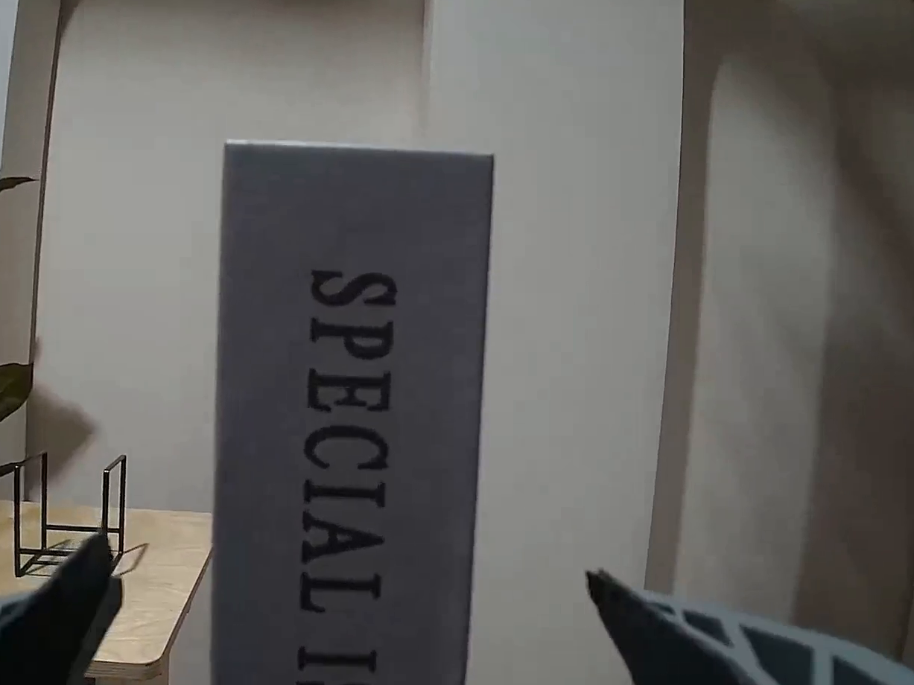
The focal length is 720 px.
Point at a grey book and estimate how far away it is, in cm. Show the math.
Location: (353, 267)
Endpoints: (213, 633), (466, 643)
Apparent size = √((466 - 213)² + (643 - 633)²) = 253 px
True size ≈ 3.8 cm
Depth = focal length × true size / apparent size = 720 × 3.8 / 253 = 10.8 cm
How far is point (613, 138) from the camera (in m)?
1.345
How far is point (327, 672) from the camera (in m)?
0.109
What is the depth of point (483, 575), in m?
1.373
